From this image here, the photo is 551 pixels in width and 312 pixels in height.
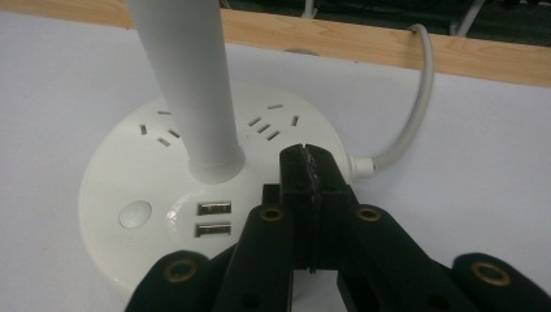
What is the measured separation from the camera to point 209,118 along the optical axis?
94mm

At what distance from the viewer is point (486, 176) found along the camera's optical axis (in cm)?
15.5

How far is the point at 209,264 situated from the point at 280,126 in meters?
0.087

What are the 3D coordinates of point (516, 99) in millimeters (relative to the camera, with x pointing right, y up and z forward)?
(168, 39, 195)

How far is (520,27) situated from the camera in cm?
151.3

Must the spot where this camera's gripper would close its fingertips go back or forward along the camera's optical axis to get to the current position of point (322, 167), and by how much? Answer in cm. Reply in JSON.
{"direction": "back", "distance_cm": 2.3}

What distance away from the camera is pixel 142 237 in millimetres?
104

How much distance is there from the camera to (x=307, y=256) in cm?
7.9

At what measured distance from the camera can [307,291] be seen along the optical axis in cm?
11.6

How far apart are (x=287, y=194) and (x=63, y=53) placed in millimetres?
251

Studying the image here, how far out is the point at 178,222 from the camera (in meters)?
0.107

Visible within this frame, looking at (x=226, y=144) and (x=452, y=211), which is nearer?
(x=226, y=144)

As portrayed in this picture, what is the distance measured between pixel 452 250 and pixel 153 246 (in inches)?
5.10

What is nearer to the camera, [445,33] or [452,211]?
[452,211]

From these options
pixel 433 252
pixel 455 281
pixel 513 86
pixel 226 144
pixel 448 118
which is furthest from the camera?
pixel 513 86

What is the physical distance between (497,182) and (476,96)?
0.073 metres

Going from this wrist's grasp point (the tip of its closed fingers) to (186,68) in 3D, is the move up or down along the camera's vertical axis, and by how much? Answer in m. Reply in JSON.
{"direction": "up", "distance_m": 0.031}

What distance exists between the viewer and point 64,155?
0.165 meters

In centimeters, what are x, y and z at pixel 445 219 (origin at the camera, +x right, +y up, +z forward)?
(8.5, -3.2, 14.0)

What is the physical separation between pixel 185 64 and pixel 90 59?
199 mm

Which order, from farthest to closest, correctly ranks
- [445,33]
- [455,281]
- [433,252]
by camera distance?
[445,33], [433,252], [455,281]

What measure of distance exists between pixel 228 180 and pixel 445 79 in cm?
18.3

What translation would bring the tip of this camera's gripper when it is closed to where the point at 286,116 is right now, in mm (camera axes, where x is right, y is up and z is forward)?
(-3, 26, 30)

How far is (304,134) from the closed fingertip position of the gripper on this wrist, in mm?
28

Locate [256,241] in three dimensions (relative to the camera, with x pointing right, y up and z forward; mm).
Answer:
(-4, -19, 63)

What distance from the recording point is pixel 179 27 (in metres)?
0.069

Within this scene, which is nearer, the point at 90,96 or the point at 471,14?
the point at 90,96
